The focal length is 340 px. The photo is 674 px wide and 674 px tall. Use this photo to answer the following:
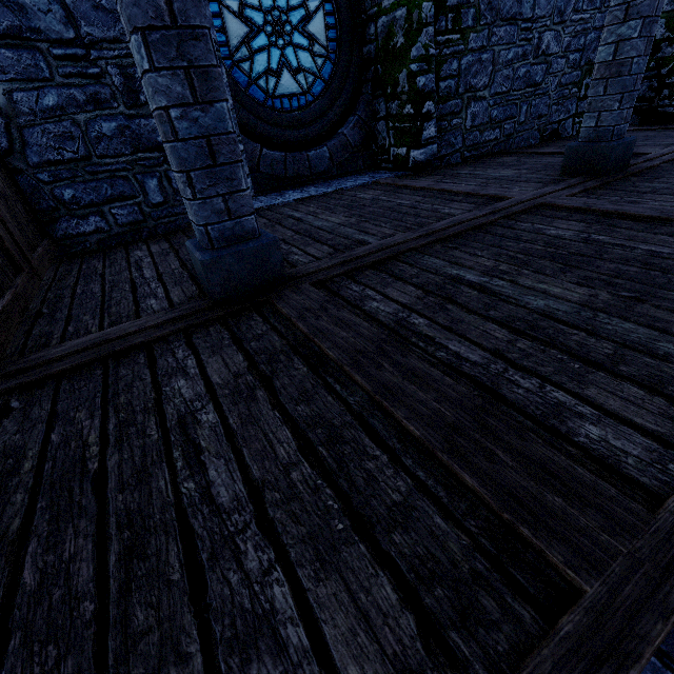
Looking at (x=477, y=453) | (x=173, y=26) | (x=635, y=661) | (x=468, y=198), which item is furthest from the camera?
(x=468, y=198)

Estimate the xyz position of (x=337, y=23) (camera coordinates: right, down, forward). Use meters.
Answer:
(0.01, -5.05, 5.43)

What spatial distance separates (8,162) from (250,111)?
322 centimetres

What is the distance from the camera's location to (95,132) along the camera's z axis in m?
3.68

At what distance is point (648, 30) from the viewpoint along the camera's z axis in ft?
11.3

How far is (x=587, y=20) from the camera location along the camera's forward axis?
6.59 m

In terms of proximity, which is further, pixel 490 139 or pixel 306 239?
pixel 490 139

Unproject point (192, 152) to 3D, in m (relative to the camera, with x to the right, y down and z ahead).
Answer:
(-0.81, -1.04, 1.89)

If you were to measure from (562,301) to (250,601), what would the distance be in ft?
6.53

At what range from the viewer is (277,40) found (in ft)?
16.8

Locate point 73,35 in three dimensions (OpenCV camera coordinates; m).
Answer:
(-2.59, -2.97, 3.31)

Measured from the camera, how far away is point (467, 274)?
2.31 m

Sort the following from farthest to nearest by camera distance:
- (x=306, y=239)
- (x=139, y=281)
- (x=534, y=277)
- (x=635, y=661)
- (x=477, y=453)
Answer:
(x=306, y=239), (x=139, y=281), (x=534, y=277), (x=477, y=453), (x=635, y=661)

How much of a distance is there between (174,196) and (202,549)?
14.6 ft

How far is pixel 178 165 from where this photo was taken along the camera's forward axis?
1.92 metres

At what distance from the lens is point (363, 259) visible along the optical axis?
2.69m

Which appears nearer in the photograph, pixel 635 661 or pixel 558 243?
pixel 635 661

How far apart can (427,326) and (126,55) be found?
4.35 m

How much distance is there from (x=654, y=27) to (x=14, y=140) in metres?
6.63

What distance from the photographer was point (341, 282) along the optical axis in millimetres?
2445

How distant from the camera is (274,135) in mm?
5527

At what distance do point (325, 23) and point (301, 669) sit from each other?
733cm

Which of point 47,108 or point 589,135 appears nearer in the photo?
point 47,108
